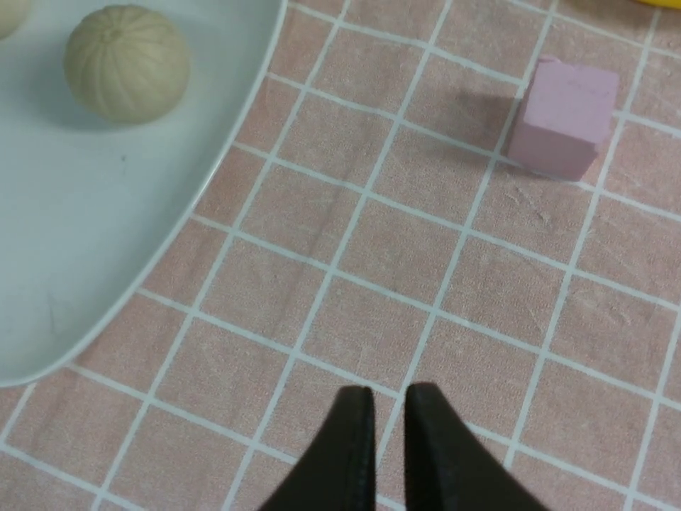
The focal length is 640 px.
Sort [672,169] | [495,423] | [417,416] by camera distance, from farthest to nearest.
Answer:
[672,169], [495,423], [417,416]

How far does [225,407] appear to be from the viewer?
0.275 metres

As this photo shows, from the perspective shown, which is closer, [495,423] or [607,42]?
[495,423]

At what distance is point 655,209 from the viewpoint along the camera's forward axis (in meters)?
0.290

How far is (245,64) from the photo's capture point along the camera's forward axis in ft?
1.027

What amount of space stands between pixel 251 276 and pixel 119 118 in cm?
9.0

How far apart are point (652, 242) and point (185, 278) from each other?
0.211 metres

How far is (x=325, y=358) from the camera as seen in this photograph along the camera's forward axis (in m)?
0.279

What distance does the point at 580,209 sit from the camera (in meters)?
0.292

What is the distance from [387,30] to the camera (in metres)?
0.331

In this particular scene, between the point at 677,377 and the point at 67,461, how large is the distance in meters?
0.257

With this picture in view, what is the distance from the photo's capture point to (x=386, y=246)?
0.293m

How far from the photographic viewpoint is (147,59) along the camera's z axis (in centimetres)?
27.5

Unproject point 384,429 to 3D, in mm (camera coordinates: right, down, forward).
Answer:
(19, 73, 267)

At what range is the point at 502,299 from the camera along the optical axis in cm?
28.2

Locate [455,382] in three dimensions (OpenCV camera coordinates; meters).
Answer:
(0.049, 0.054, 0.272)

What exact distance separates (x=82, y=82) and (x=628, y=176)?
9.67 inches

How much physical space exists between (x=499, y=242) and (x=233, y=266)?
0.122 meters

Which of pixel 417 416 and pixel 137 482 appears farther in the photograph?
pixel 137 482

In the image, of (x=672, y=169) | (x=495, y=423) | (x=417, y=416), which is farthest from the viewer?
(x=672, y=169)

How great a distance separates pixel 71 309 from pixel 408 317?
148 mm

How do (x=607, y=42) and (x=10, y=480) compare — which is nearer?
(x=10, y=480)

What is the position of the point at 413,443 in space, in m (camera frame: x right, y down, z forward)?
(0.011, 0.029, 0.099)
